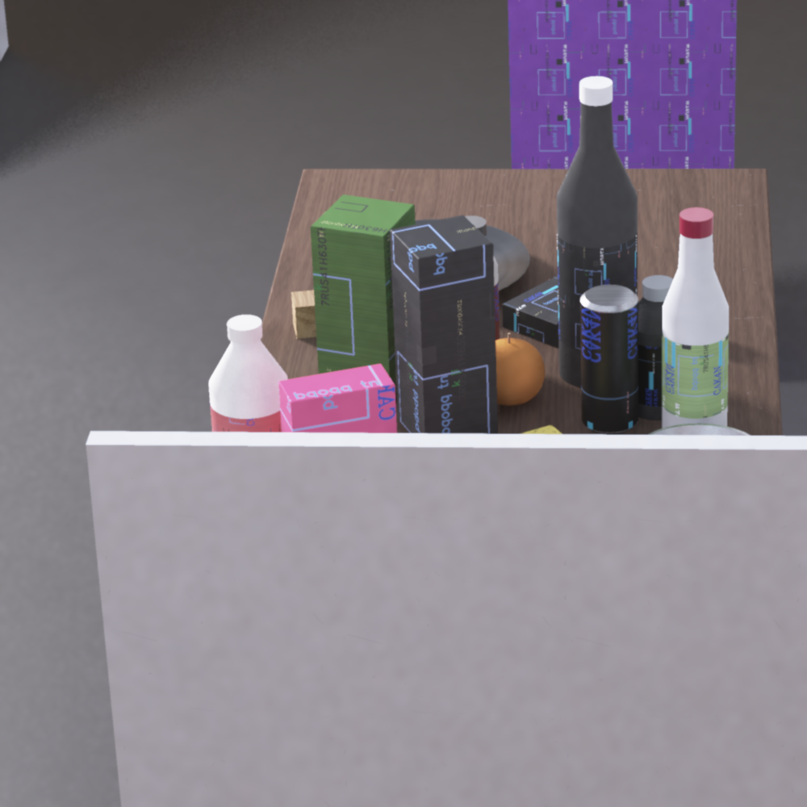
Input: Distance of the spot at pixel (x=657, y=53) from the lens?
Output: Around 4.19 m.
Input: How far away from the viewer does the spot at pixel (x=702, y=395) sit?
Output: Looks like 2.80 m.
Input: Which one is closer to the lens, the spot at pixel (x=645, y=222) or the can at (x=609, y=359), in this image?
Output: That would be the can at (x=609, y=359).
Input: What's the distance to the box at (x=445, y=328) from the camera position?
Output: About 2.80 m from the camera.
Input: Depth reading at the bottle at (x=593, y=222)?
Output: 2.87 m.
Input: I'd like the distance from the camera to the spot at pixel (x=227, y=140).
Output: Approximately 5.27 m.
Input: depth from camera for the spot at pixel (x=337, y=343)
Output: 2.92 m, roughly.
